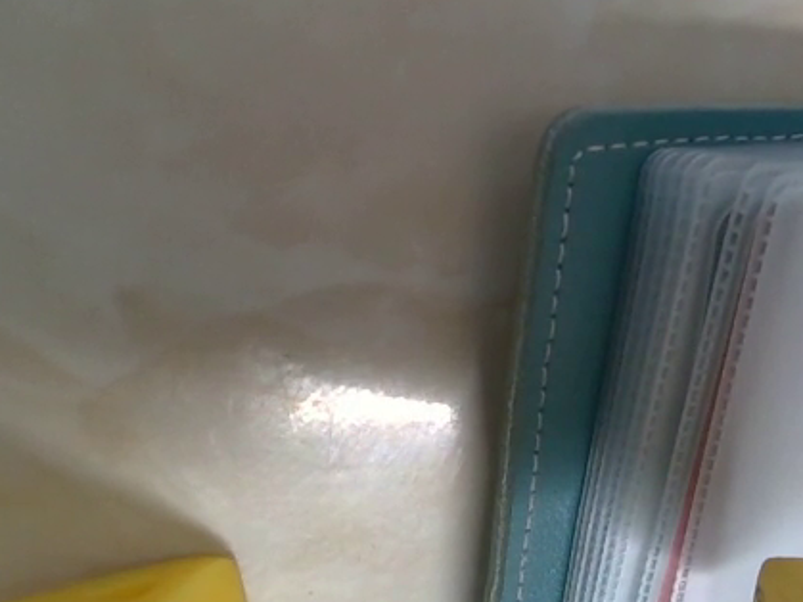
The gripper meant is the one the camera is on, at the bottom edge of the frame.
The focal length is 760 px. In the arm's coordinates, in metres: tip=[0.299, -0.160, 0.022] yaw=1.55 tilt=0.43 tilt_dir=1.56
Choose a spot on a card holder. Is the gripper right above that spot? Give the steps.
Card holder: pixel (549, 424)
Going straight down, the gripper lands at: (481, 569)
Gap right in the picture ≈ 0.009 m
Gap up in the picture ≈ 0.021 m
Picture right, in the arm's axes = (cos(yaw), sin(yaw)) = (cos(1.55), sin(1.55)) = (0.021, 1.000)
Picture up, in the arm's axes = (-sin(yaw), cos(yaw)) = (-1.000, 0.021)
Move = gap right × picture right + gap up × picture up = 0.009 × (0.021, 1.000) + 0.021 × (-1.000, 0.021) = (-0.021, 0.009) m
New position = tip + move = (0.299, -0.160) + (-0.021, 0.009) = (0.278, -0.151) m
Length of the move = √((-0.021)² + 0.009²) = 0.023 m
Lined up (within 0.02 m)? 0.023 ≥ 0.02, so no
